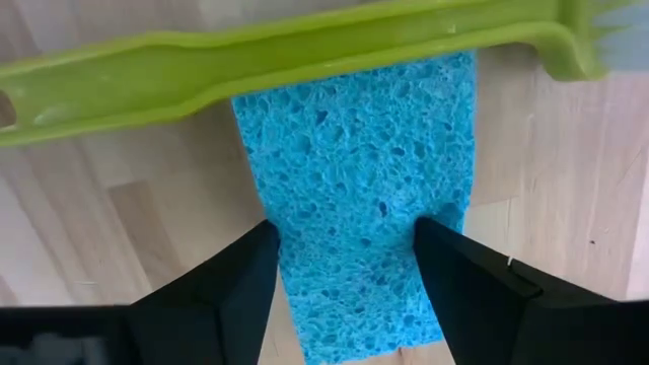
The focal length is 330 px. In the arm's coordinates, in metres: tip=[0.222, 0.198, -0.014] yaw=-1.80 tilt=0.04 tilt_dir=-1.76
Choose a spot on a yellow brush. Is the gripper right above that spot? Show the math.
Yellow brush: at (284, 56)
Spot straight below the gripper: (354, 235)
Error right in the image ≈ -0.020 m
Error up in the image ≈ 0.056 m
Image right, in the arm's axes = (cos(yaw), sin(yaw)) = (cos(-1.80), sin(-1.80)) = (-0.227, -0.974)
Image up, in the arm's axes = (-sin(yaw), cos(yaw)) = (0.974, -0.227)
Move = error right * image right + error up * image up = -0.020 * (-0.227, -0.974) + 0.056 * (0.974, -0.227) = (0.059, 0.007) m
New position = tip + move = (0.222, 0.198) + (0.059, 0.007) = (0.281, 0.205) m
Distance to move = sqrt(0.059^2 + 0.007^2) = 0.059 m
Lined up (within 0.02 m)? 0.059 >= 0.02, so no
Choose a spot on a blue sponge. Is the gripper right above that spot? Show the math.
Blue sponge: at (354, 173)
Spot straight below the gripper: (354, 235)
Error right in the image ≈ -0.002 m
Error up in the image ≈ 0.024 m
Image right, in the arm's axes = (cos(yaw), sin(yaw)) = (cos(-1.80), sin(-1.80)) = (-0.227, -0.974)
Image up, in the arm's axes = (-sin(yaw), cos(yaw)) = (0.974, -0.227)
Move = error right * image right + error up * image up = -0.002 * (-0.227, -0.974) + 0.024 * (0.974, -0.227) = (0.024, -0.004) m
New position = tip + move = (0.222, 0.198) + (0.024, -0.004) = (0.246, 0.194) m
Distance to move = sqrt(0.024^2 + (-0.004)^2) = 0.024 m
Lined up (within 0.02 m)? 0.024 >= 0.02, so no
